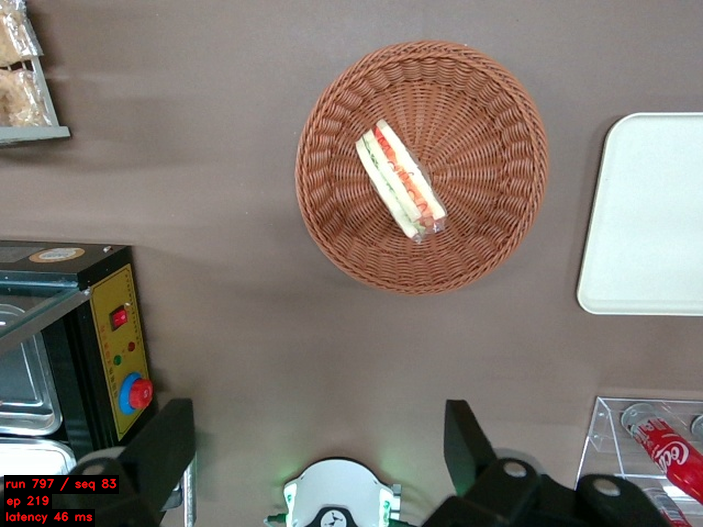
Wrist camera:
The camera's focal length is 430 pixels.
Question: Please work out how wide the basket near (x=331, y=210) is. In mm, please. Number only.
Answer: 290

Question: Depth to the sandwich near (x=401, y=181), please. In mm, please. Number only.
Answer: 463

